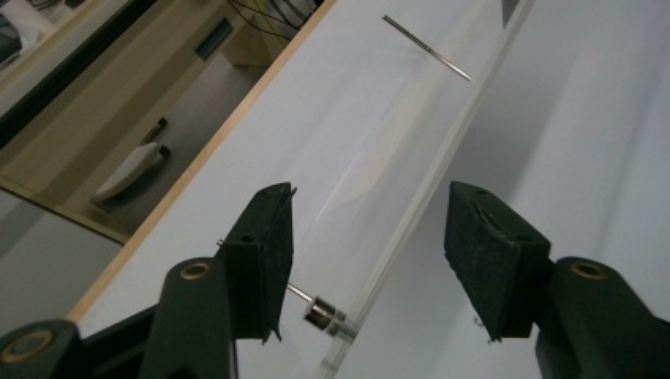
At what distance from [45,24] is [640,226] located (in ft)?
5.11

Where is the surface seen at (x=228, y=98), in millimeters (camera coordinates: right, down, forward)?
(-578, -494, 1876)

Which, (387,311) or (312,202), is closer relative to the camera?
(387,311)

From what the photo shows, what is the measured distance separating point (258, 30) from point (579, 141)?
66.49 inches

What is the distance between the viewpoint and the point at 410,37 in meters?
0.43

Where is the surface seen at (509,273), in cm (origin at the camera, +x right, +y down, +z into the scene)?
(3.6, 1.8, 7.0)

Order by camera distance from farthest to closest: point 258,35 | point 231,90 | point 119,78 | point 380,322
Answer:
point 231,90, point 258,35, point 119,78, point 380,322

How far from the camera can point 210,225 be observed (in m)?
0.41

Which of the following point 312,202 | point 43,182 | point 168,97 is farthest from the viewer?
point 168,97

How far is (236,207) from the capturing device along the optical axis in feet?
1.32

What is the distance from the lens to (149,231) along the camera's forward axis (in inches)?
18.72

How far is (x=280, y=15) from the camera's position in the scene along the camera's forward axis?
5.658 ft

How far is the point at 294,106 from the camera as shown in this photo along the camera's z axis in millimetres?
467

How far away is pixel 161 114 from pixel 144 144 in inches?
20.15

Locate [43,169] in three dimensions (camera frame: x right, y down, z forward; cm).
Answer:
(-98.4, -6.4, 114.9)

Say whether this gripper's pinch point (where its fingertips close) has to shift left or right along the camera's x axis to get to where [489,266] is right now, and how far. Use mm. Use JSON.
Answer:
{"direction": "right", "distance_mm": 25}

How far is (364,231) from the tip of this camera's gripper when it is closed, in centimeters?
19.7

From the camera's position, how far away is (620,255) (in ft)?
0.70

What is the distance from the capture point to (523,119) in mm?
298

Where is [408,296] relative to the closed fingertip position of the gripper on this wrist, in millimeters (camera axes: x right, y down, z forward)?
(45, 74, 144)

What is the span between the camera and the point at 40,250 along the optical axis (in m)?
1.17

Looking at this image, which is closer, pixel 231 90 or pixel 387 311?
pixel 387 311

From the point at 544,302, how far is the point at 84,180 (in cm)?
151.4

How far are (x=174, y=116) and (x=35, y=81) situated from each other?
1.04 metres

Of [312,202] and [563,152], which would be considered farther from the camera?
[312,202]

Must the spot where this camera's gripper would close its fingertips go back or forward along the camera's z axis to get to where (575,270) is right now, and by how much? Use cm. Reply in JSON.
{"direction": "back", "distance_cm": 4.7}

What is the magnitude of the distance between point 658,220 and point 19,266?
5.175 feet
